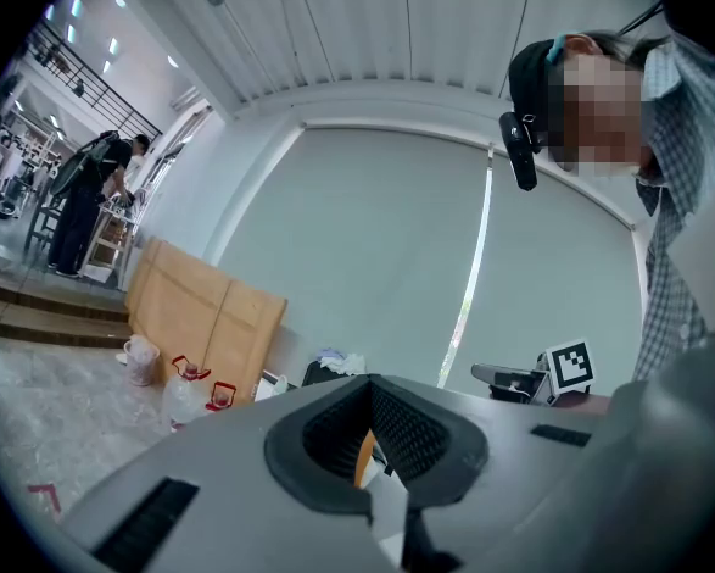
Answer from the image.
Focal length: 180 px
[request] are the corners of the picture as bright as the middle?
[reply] no, the corners fade to black around the edge of the fisheye view.
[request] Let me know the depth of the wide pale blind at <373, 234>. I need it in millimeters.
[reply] About 1108 mm.
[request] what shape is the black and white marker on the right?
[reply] roughly square
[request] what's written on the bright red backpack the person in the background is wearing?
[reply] the backpack isn't bright red, it's a dark one, and no writing can be made out on it.
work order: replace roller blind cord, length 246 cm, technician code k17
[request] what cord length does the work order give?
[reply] the work order gives a cord length of 246 cm.
